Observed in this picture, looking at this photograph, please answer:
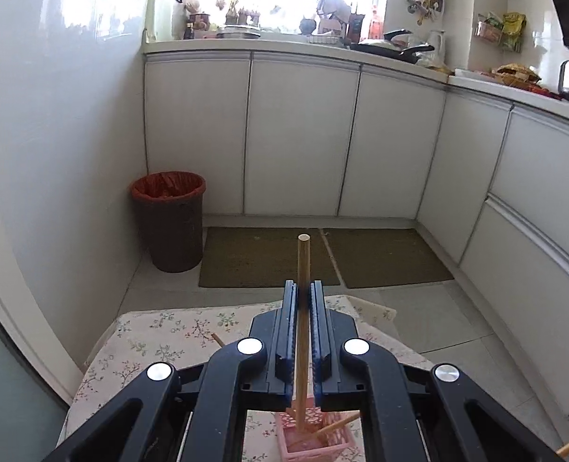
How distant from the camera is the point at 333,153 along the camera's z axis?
1096 mm

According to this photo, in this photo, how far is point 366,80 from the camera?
0.945 metres

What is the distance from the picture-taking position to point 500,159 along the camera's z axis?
73.5cm

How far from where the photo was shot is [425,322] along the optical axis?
33.47 inches

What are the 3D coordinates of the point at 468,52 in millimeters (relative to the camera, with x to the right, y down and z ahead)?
(943, -925, 1063)

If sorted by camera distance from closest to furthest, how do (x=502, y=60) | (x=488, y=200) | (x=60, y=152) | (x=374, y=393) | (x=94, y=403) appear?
(x=374, y=393) < (x=94, y=403) < (x=60, y=152) < (x=488, y=200) < (x=502, y=60)

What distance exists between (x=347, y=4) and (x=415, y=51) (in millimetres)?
464

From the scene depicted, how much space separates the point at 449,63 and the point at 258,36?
105.6 cm

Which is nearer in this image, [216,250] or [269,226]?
[216,250]

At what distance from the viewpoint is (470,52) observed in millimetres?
1060

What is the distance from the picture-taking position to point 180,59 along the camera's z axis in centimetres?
84.7

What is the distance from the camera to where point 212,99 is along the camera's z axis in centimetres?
94.4

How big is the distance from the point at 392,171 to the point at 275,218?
0.545 m

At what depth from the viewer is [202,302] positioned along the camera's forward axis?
2.893 ft

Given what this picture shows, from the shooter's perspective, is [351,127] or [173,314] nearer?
[173,314]

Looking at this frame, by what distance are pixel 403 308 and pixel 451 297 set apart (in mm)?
235

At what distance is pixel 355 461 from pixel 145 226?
0.879 metres

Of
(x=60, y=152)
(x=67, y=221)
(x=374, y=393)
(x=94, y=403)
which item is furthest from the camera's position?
(x=67, y=221)

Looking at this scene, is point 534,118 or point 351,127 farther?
point 351,127

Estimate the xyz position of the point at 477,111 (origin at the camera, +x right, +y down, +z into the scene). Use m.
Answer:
(0.694, -0.428, 0.812)

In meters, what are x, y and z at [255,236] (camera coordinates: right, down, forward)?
(-0.123, 0.025, 1.220)

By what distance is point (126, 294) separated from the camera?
2.831 feet

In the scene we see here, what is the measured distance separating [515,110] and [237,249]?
1.126 metres
